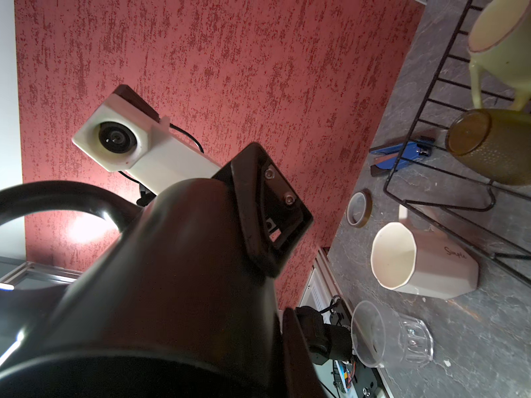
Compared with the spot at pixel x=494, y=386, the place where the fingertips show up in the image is higher.
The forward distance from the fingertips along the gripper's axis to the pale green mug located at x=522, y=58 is 17.4 cm.
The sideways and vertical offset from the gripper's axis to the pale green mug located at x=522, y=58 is 23.9 cm right and 9.9 cm up.
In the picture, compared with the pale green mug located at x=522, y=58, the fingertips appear lower.
